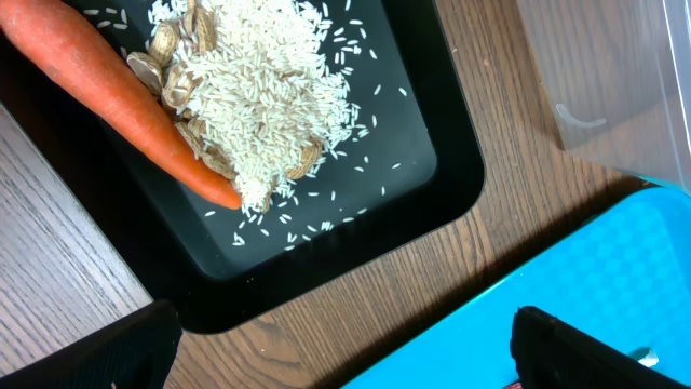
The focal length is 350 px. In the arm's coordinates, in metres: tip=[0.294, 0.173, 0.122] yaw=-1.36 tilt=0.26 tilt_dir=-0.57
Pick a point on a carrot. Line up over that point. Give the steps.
Carrot: at (46, 28)
Where the gripper would land: (308, 195)
Gap right in the image ≈ -0.111 m
Gap up in the image ≈ 0.085 m
Image right, in the arm's axes = (cos(yaw), sin(yaw)) = (cos(-1.36), sin(-1.36)) = (0.209, -0.978)
Image up, in the arm's axes = (-sin(yaw), cos(yaw)) = (0.978, 0.209)
Move = gap right · image right + gap up · image up = -0.111 · (0.209, -0.978) + 0.085 · (0.978, 0.209) = (0.060, 0.126) m
New position = tip + move = (0.294, 0.173) + (0.060, 0.126) = (0.354, 0.299) m
Distance to move = √(0.060² + 0.126²) = 0.140 m
Already lined up (within 0.02 m)? 0.140 ≥ 0.02, so no
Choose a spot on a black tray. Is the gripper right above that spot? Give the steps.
Black tray: at (224, 281)
Where the gripper would land: (308, 195)
Gap right in the image ≈ -0.054 m
Gap up in the image ≈ -0.054 m
Image right, in the arm's axes = (cos(yaw), sin(yaw)) = (cos(-1.36), sin(-1.36)) = (0.209, -0.978)
Image up, in the arm's axes = (-sin(yaw), cos(yaw)) = (0.978, 0.209)
Move = gap right · image right + gap up · image up = -0.054 · (0.209, -0.978) + (-0.054) · (0.978, 0.209) = (-0.064, 0.042) m
New position = tip + move = (0.294, 0.173) + (-0.064, 0.042) = (0.230, 0.215) m
Distance to move = √((-0.064)² + 0.042²) = 0.077 m
Lined up (within 0.02 m)? 0.077 ≥ 0.02, so no
